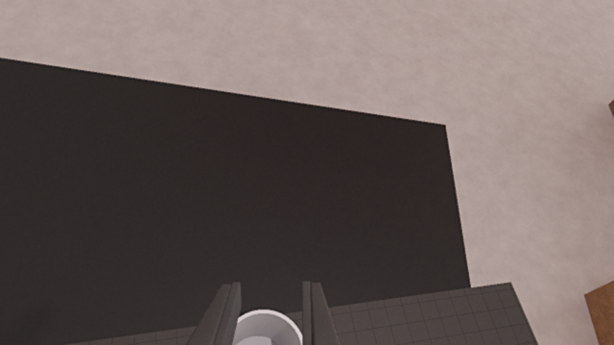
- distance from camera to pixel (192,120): 0.61 metres
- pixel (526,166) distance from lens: 1.68 metres
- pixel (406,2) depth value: 2.16 metres
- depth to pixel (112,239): 0.50 metres
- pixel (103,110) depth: 0.60 metres
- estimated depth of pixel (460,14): 2.17 metres
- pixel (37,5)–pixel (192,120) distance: 1.57 metres
